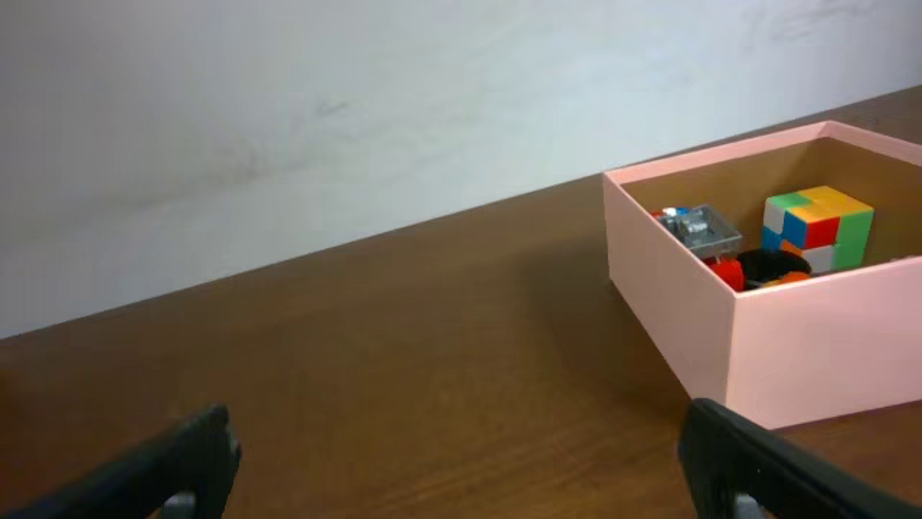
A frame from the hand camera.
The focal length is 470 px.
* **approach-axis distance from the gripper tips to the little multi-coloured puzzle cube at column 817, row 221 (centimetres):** 25.5
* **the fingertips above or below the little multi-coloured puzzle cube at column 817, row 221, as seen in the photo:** below
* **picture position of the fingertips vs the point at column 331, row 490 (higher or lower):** higher
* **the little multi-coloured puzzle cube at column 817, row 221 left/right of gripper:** right
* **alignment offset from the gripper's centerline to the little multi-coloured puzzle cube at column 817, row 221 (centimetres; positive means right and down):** (26.6, 5.4)
